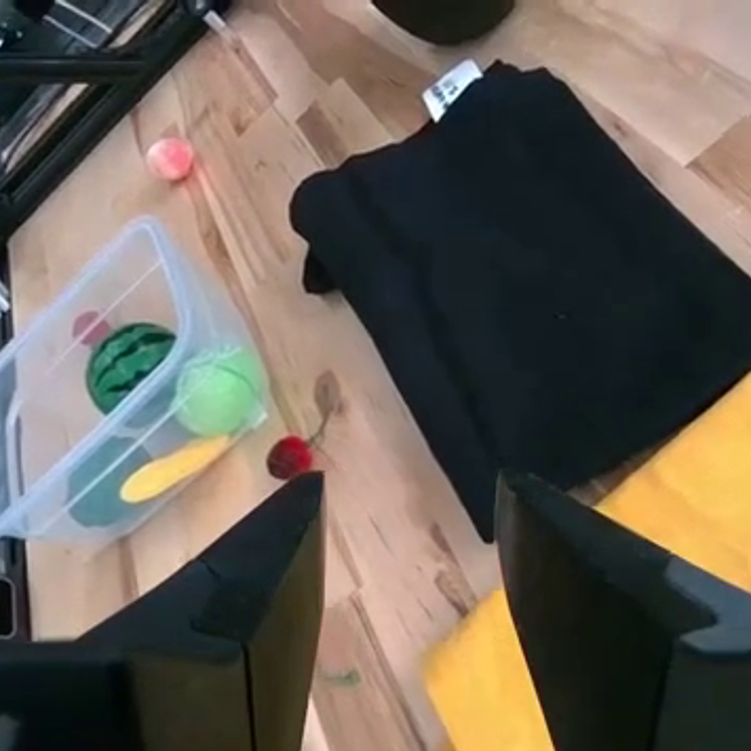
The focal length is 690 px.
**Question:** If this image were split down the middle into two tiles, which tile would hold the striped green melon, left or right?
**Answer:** Left.

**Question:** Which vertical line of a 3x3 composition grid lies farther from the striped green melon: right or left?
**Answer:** Right.

